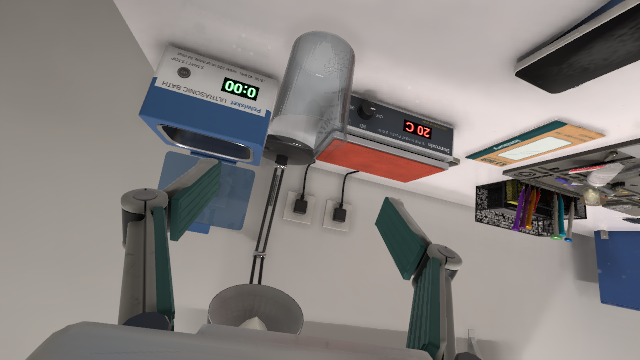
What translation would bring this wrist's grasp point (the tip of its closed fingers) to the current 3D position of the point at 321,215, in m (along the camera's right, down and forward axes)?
(0.016, 0.092, 0.579)

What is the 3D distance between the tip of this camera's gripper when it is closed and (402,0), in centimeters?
20.3

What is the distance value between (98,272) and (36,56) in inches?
22.18

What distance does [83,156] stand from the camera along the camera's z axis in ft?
2.024

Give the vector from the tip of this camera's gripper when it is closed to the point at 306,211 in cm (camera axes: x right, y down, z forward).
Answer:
(-2.8, 7.8, 56.0)

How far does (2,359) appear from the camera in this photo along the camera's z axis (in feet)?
1.678

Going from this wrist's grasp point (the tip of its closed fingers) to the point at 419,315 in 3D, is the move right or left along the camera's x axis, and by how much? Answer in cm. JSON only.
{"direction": "right", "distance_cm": 5.0}

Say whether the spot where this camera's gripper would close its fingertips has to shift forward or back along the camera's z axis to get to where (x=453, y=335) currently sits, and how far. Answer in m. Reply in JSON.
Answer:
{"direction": "back", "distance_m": 0.081}

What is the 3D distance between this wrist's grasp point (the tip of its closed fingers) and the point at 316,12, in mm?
200

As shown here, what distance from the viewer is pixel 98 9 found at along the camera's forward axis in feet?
2.272

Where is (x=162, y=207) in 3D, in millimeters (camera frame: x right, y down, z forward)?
(-66, 12, 106)

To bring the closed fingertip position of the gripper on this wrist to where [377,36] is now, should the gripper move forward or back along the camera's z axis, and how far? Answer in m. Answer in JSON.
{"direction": "forward", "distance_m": 0.096}

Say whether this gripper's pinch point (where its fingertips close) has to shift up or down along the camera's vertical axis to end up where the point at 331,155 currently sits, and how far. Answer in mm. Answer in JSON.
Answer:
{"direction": "up", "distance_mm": 55}

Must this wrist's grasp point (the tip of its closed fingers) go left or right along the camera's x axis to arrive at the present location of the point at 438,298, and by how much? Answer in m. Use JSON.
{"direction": "right", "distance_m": 0.057}

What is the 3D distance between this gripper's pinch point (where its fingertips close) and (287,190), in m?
0.572

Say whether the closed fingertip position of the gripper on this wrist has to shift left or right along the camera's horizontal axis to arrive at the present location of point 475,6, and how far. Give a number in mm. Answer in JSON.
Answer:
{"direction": "right", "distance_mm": 147}

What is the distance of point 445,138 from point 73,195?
2.673ft

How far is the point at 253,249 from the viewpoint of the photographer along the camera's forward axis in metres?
0.681

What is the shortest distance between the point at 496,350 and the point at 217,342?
3.652 feet

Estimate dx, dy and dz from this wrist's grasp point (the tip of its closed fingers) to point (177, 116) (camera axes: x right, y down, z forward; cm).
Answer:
(-17.0, -9.5, 14.8)
